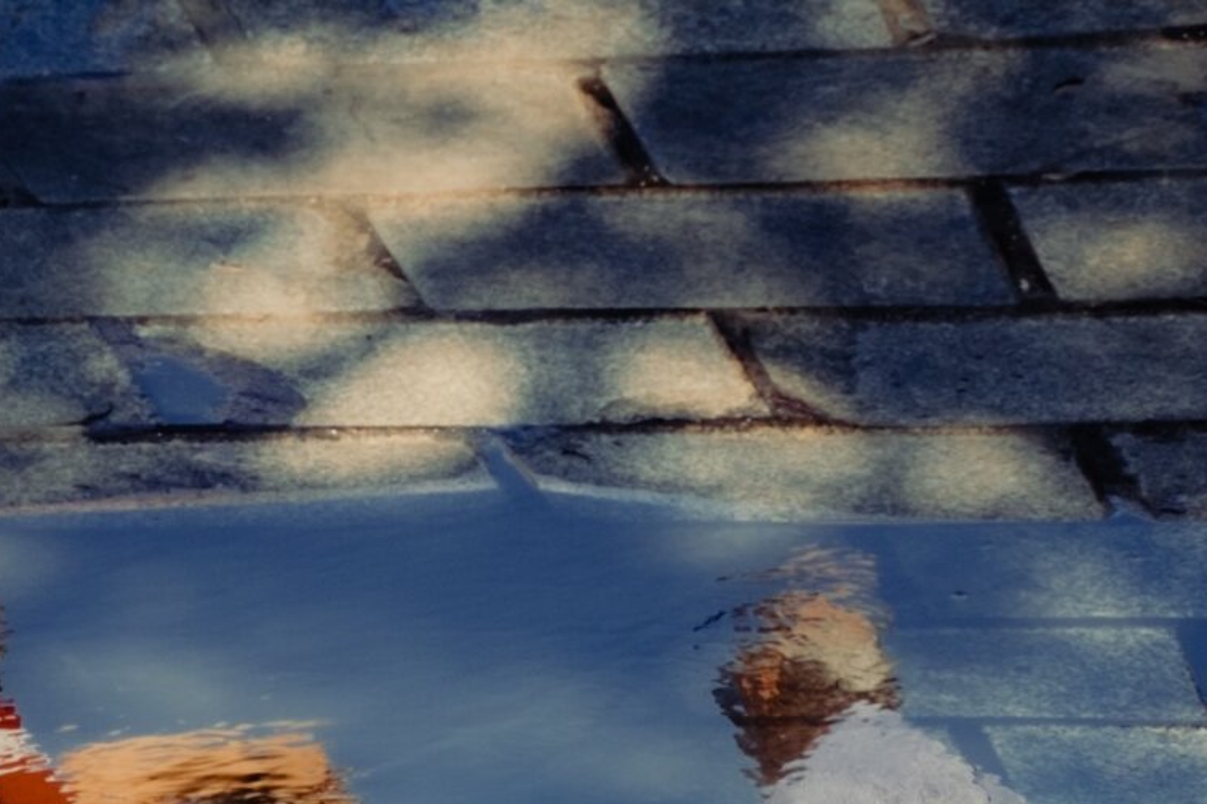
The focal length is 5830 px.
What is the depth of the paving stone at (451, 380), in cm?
196.5
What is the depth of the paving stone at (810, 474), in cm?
197.1
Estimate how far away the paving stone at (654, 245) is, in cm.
193.5
